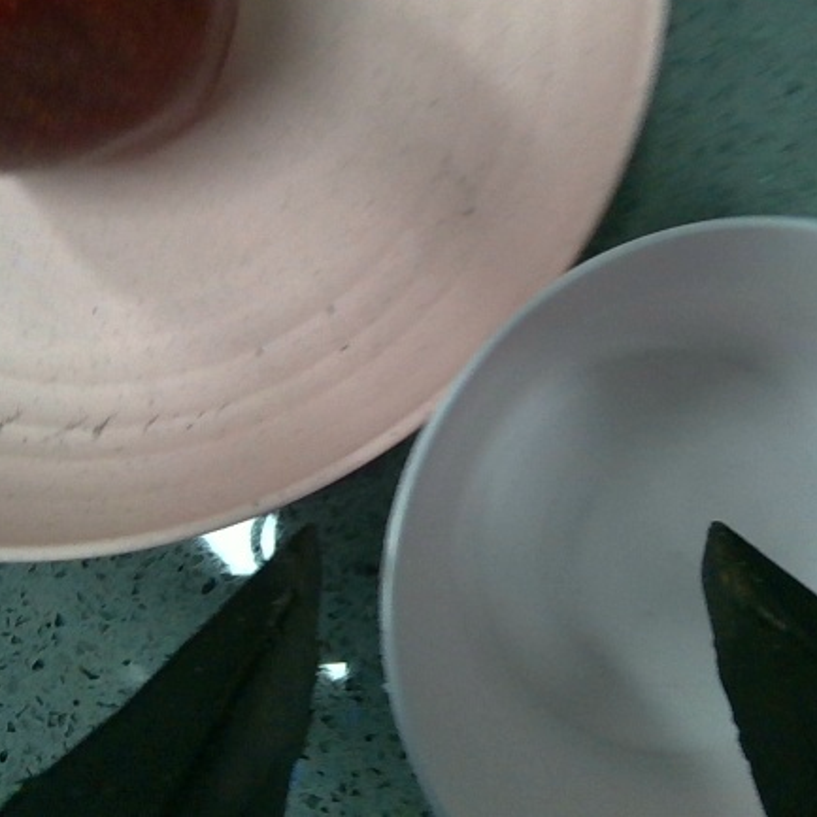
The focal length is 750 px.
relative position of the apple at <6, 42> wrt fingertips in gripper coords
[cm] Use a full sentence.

Expressed in the hand's own frame, the displacement to the apple at <6, 42> is 6.3 cm left, 5.9 cm up and 2.7 cm forward.

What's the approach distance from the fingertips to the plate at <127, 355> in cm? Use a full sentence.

The plate at <127, 355> lies ahead of the gripper tips, along the gripper axis, by 5.8 cm.

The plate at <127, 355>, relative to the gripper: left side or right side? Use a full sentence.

To reach the plate at <127, 355>, the hand has to go left.

